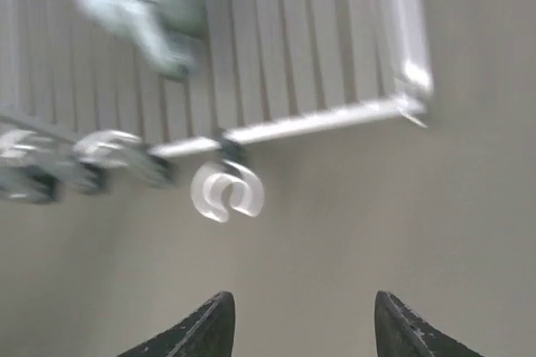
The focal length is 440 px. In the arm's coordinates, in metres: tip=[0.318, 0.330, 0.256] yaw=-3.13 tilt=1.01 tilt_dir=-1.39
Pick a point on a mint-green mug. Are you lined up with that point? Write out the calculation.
Mint-green mug: at (150, 5)
Going straight down, the gripper lands at: (377, 295)
Offset right in the picture ≈ -0.150 m
Offset up in the picture ≈ 0.207 m
Picture right, in the arm's axes = (cos(yaw), sin(yaw)) = (cos(-3.13), sin(-3.13)) = (-1.000, -0.012)
Picture up, in the arm's axes = (-sin(yaw), cos(yaw)) = (0.012, -1.000)
Move = offset right * picture right + offset up * picture up = -0.150 * (-1.000, -0.012) + 0.207 * (0.012, -1.000) = (0.152, -0.205) m
New position = tip + move = (0.318, 0.330) + (0.152, -0.205) = (0.470, 0.125) m
Length of the move = sqrt(0.152^2 + (-0.205)^2) = 0.255 m
Lined up (within 0.02 m)? 0.255 >= 0.02, so no
